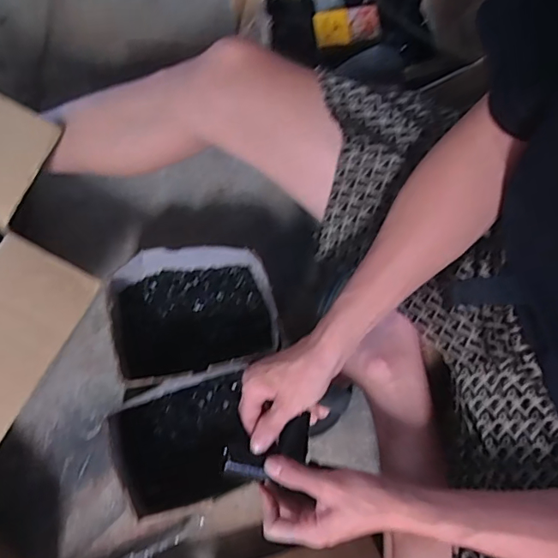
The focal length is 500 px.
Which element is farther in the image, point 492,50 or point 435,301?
point 435,301

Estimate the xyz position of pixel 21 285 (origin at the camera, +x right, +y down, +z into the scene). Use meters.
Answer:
(-0.298, 0.008, 0.562)

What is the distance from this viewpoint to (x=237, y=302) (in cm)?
69.4

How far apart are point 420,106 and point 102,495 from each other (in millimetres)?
602

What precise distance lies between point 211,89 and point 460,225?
303 mm

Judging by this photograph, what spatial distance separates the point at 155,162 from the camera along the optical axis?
2.075ft

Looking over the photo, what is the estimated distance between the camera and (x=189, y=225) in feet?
2.363

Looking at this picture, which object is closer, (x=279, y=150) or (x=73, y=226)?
(x=279, y=150)

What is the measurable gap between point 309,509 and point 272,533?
0.135ft

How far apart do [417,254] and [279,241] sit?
30.0cm

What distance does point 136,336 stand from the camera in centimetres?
67.8

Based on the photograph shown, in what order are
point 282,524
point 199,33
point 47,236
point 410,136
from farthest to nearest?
point 199,33 > point 47,236 > point 410,136 > point 282,524

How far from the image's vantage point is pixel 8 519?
0.604 meters

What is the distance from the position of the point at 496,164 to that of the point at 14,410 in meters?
0.533

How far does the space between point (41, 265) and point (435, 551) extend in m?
0.508

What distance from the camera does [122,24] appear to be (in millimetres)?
866

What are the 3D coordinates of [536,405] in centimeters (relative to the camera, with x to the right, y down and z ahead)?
(22.8, 11.3, 46.3)

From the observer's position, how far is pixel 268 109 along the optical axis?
0.553 meters

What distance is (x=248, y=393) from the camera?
50.0 cm

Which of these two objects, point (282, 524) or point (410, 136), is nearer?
point (282, 524)

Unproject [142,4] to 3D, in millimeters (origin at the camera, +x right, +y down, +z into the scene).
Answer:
(-238, -475, 883)

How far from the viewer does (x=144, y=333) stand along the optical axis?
681 mm

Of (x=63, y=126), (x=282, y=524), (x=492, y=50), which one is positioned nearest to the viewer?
(x=492, y=50)
